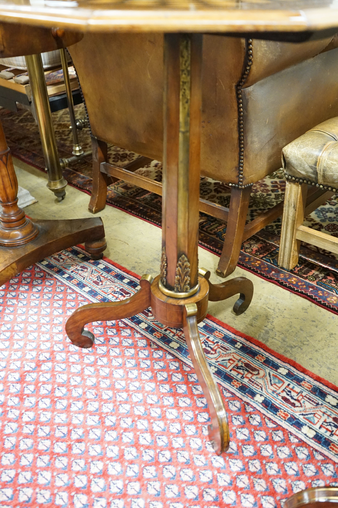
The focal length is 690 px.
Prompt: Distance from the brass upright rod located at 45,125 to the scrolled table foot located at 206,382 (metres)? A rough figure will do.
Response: 1.1 m

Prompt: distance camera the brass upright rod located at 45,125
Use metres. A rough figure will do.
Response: 2.2 m

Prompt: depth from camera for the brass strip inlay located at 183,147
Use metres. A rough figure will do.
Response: 1.4 m

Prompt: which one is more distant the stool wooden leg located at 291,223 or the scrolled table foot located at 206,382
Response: the stool wooden leg

